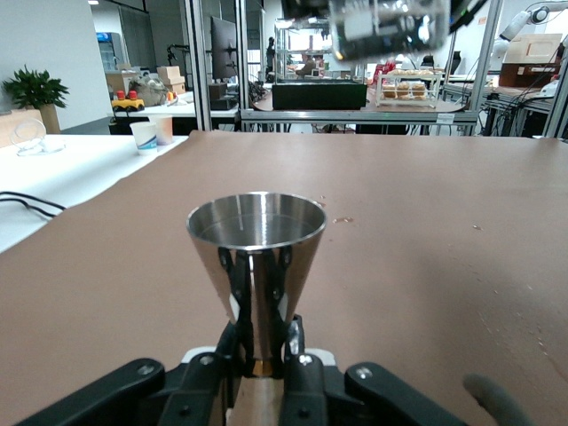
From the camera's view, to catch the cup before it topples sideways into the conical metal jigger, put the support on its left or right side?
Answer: right
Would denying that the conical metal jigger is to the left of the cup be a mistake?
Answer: no
